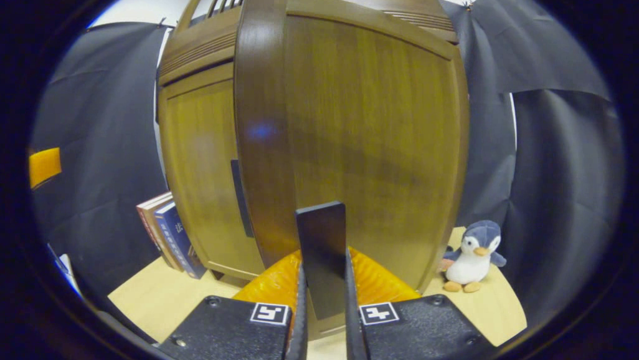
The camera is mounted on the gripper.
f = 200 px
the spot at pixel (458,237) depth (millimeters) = 654
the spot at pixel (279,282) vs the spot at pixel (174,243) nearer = spot at pixel (279,282)
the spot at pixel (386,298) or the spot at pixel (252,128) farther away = spot at pixel (252,128)
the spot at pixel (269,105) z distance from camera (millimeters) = 125
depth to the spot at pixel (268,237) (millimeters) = 152
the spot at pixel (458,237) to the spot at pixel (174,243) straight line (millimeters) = 1001
